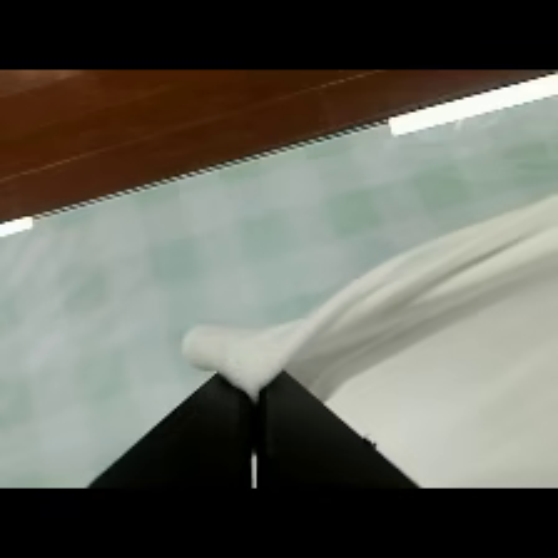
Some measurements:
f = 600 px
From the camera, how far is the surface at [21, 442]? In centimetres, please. It's about 45.1cm away.
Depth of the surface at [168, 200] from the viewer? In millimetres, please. Somewhere near 507mm.
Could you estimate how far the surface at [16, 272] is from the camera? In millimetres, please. 501mm.
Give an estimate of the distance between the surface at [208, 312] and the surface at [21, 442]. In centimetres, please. Straight line: 17.1cm.
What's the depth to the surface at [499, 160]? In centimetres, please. I'd say 48.6cm.
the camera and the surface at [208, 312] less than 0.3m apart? nope
